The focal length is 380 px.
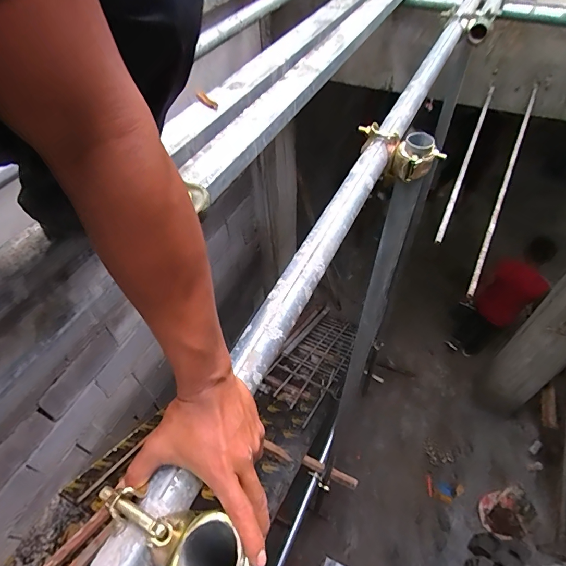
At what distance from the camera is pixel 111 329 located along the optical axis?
2075 millimetres

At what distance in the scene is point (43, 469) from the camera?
188.4 cm

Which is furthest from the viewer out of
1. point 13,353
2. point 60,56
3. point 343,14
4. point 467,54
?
point 467,54

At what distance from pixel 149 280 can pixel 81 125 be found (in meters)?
0.11

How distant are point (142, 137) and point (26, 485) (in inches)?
86.97

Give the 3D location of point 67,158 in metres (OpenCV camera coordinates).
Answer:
(-0.125, -0.072, 0.221)

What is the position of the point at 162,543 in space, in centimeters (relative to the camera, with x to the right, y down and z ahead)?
(-9.4, 20.4, 29.9)

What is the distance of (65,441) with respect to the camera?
1.99 m

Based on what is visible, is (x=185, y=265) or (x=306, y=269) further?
(x=306, y=269)

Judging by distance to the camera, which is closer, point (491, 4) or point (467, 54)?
point (491, 4)

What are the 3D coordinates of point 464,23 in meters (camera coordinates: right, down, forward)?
(0.643, -0.921, 1.355)

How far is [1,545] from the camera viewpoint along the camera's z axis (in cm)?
181.4

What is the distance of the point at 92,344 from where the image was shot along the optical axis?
1971mm

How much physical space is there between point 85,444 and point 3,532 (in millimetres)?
486

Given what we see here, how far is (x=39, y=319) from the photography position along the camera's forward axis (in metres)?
0.49

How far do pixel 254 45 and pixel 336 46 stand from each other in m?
1.57

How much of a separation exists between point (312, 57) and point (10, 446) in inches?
75.91

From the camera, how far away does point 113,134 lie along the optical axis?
0.22 meters

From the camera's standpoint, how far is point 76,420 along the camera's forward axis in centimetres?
202.0

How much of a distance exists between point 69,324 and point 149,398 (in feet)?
7.78

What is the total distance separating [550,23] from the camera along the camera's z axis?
167.1 centimetres

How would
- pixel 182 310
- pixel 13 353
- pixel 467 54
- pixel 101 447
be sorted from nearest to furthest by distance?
pixel 182 310, pixel 13 353, pixel 467 54, pixel 101 447

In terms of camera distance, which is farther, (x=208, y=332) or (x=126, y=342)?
(x=126, y=342)
